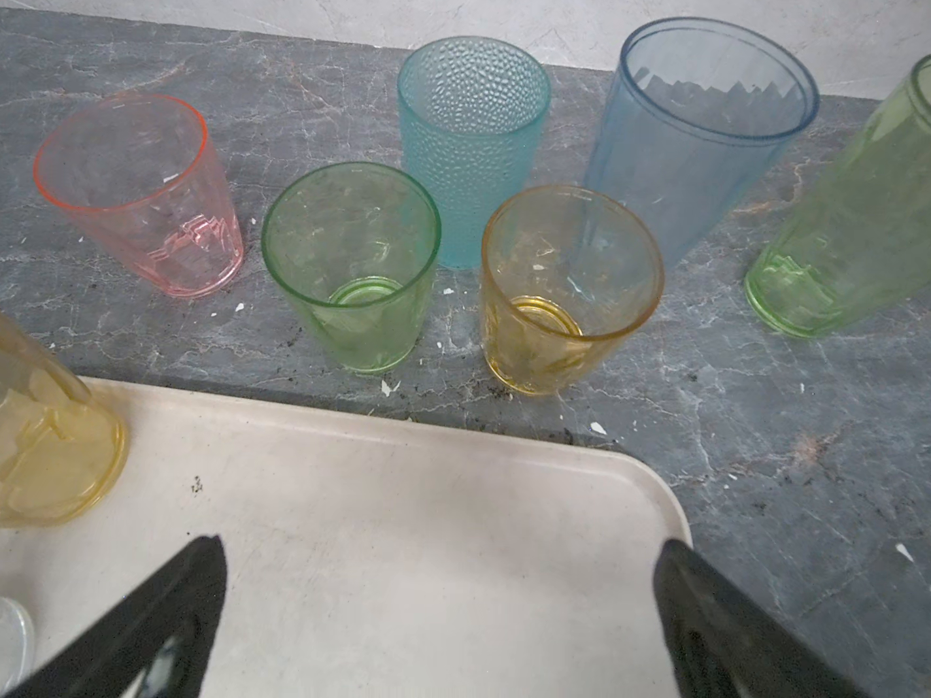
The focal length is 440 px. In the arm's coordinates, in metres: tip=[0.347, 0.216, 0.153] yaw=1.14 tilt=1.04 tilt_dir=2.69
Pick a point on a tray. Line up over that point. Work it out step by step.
Tray: at (442, 560)
Going straight down, the gripper lands at: (438, 589)
Error right in the image ≈ 0.002 m
Error up in the image ≈ 0.012 m
Image right, in the arm's axes = (cos(yaw), sin(yaw)) = (cos(1.14), sin(1.14)) = (0.418, 0.909)
Image up, in the arm's axes = (-sin(yaw), cos(yaw)) = (-0.909, 0.418)
Move = error right × image right + error up × image up = 0.002 × (0.418, 0.909) + 0.012 × (-0.909, 0.418) = (-0.010, 0.007) m
Target = tip + move = (0.347, 0.216) + (-0.010, 0.007) = (0.337, 0.223) m
Length of the move = √((-0.010)² + 0.007²) = 0.012 m
Lined up before moving (within 0.02 m)? 0.012 < 0.02, so yes
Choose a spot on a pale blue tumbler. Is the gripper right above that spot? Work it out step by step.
Pale blue tumbler: at (473, 86)
Going straight down, the gripper lands at: (438, 589)
Error right in the image ≈ 0.016 m
Error up in the image ≈ 0.228 m
Image right, in the arm's axes = (cos(yaw), sin(yaw)) = (cos(1.14), sin(1.14)) = (0.418, 0.909)
Image up, in the arm's axes = (-sin(yaw), cos(yaw)) = (-0.909, 0.418)
Move = error right × image right + error up × image up = 0.016 × (0.418, 0.909) + 0.228 × (-0.909, 0.418) = (-0.201, 0.110) m
Target = tip + move = (0.347, 0.216) + (-0.201, 0.110) = (0.146, 0.326) m
Length of the move = √((-0.201)² + 0.110²) = 0.229 m
Lined up (within 0.02 m)? 0.229 ≥ 0.02, so no
